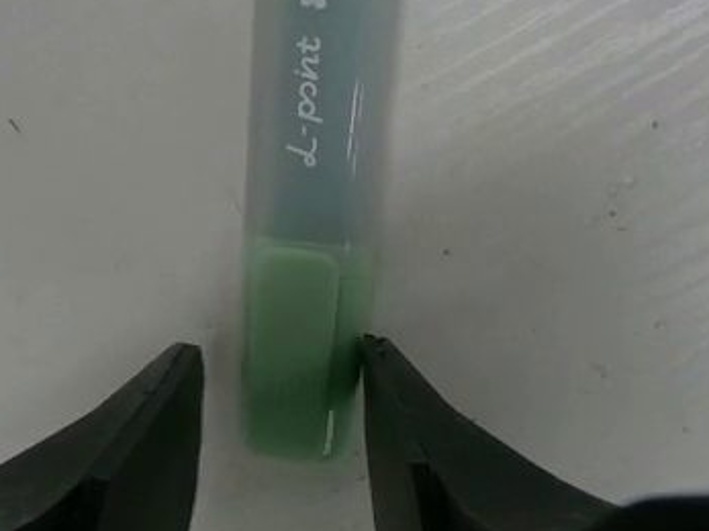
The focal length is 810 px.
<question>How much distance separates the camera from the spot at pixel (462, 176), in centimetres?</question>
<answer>14.6 centimetres.</answer>
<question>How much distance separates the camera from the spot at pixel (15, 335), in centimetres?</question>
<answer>16.7 centimetres.</answer>
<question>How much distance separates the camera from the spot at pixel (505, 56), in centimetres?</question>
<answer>13.8 centimetres.</answer>
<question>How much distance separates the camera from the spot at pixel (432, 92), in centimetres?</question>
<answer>14.2 centimetres.</answer>
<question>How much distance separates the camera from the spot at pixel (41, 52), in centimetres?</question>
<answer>14.7 centimetres.</answer>
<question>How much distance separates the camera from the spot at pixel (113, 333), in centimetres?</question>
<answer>16.4 centimetres.</answer>
